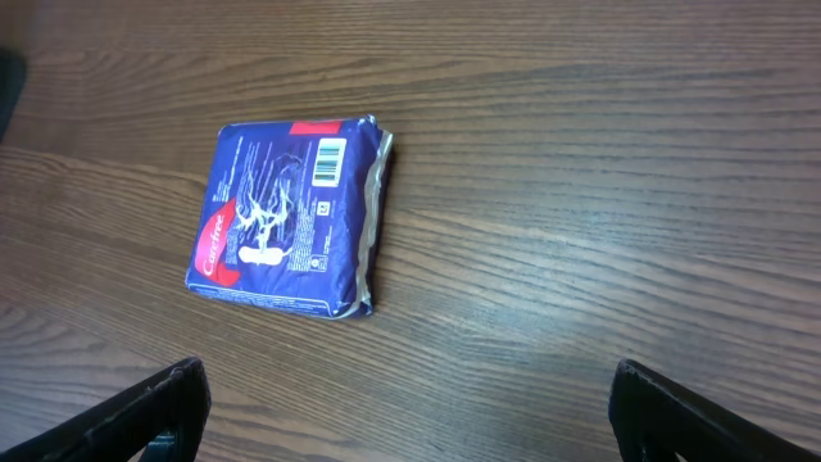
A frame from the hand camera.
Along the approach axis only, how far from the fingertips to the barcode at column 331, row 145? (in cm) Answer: 19.3
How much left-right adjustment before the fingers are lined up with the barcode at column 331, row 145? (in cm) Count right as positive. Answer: -4.9
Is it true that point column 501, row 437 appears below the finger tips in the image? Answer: yes
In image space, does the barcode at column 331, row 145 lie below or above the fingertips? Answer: above
